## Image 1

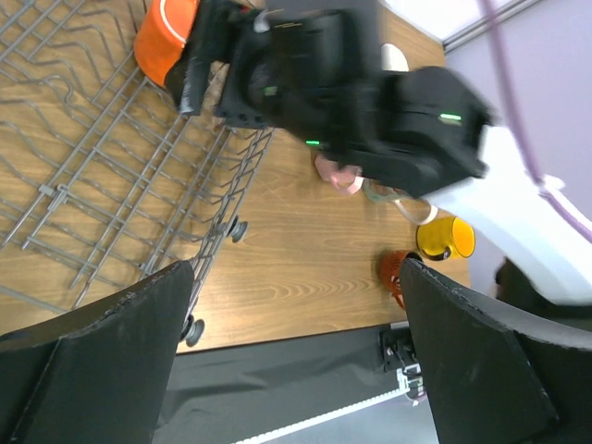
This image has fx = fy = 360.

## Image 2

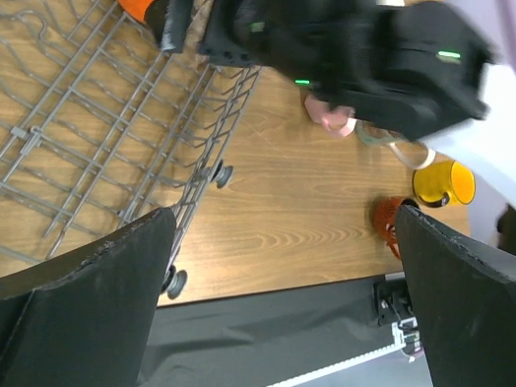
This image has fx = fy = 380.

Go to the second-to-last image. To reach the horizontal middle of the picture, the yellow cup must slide left.
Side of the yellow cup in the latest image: right.
